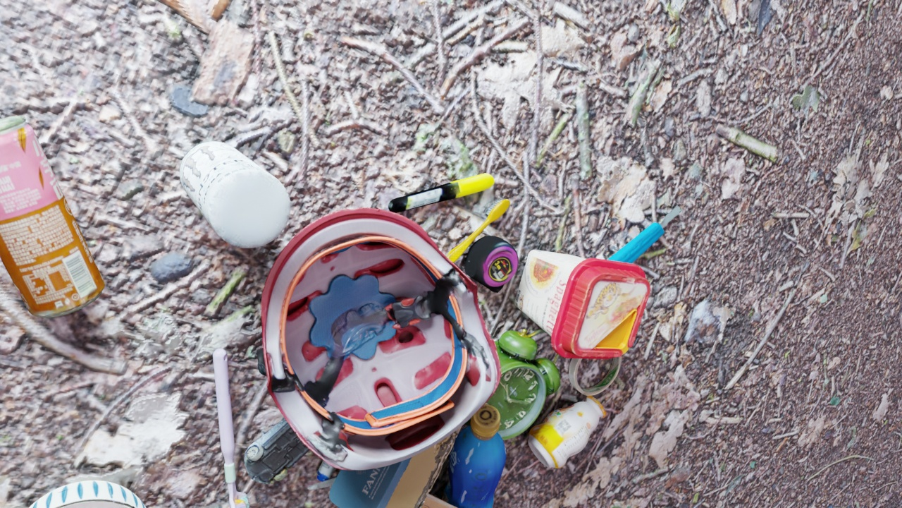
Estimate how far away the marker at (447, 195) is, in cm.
69.2
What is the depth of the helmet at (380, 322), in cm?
62.3
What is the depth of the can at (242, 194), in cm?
51.6
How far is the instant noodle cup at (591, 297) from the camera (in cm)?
75.9
